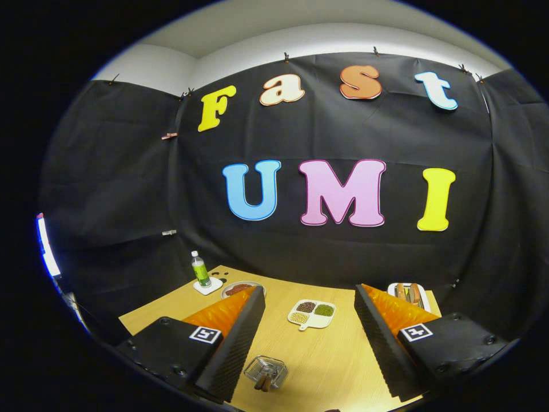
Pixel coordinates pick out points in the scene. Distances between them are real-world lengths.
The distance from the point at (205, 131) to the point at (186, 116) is 0.279 meters.
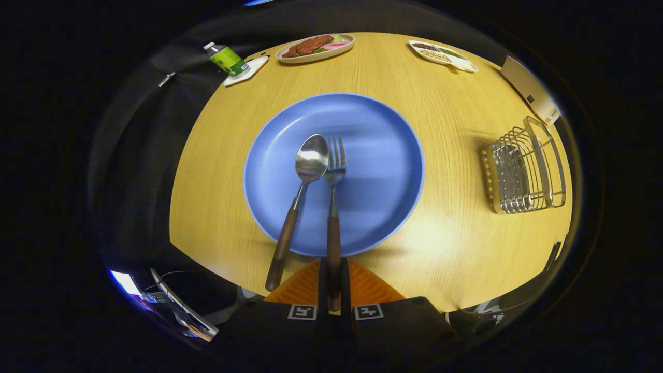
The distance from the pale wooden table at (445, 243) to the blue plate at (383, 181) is 0.112 meters.
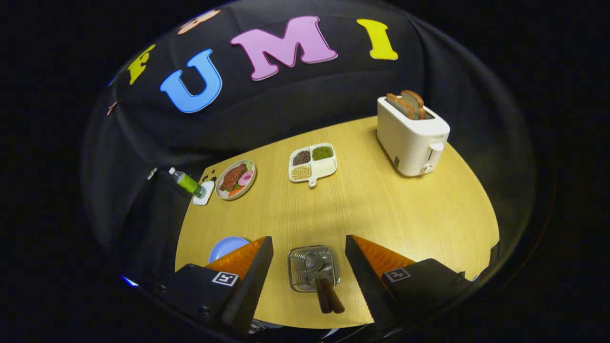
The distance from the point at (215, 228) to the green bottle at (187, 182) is 0.272 meters.
